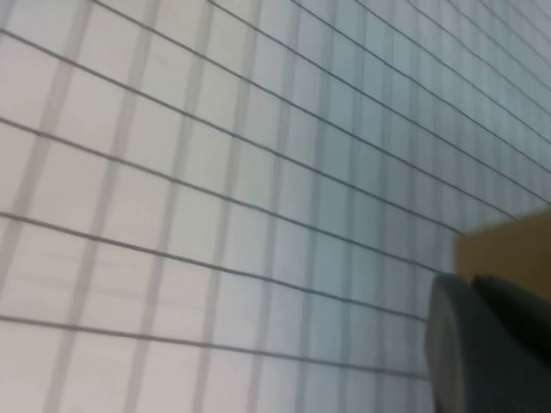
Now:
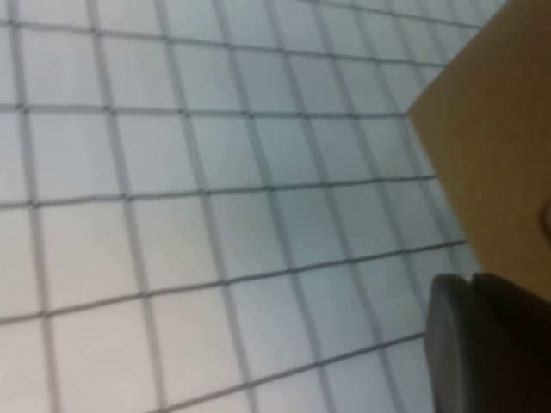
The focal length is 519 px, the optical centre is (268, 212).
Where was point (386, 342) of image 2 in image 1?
[383, 372]
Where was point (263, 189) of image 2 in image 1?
[342, 237]
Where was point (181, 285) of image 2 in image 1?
[280, 281]
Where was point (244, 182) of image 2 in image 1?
[333, 228]
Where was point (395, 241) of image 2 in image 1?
[410, 307]
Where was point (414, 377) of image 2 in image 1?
[393, 402]
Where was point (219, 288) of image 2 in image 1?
[300, 293]
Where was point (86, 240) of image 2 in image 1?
[239, 230]
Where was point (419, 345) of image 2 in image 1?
[402, 383]
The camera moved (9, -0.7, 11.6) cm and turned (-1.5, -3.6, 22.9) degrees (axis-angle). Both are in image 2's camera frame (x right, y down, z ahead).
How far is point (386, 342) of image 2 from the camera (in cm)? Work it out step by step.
Match in image 1: (383, 372)
Lens distortion: small
Without the rotation = (383, 372) rotated by (1.5, 3.6, -22.9) degrees = (468, 296)
Disparity in x = 468 - 386 = 82 px
Pixels from centre = 468 - 268 = 200 px
Depth = (focal length * move right - pixels from centre * move ahead) / disparity = (519 * 9 - 200 * 11.6) / 82 = (4671 - 2320) / 82 = 2351 / 82 = 28.7 cm
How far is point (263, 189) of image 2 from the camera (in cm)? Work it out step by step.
Match in image 1: (342, 237)
Lens distortion: small
Without the rotation = (342, 237) rotated by (1.5, 3.6, -22.9) degrees = (376, 186)
Disparity in x = 376 - 263 = 113 px
Pixels from centre = 376 - 268 = 108 px
Depth = (focal length * move right - pixels from centre * move ahead) / disparity = (519 * 9 - 108 * 11.6) / 113 = (4671 - 1252.8) / 113 = 3418.2 / 113 = 30.2 cm
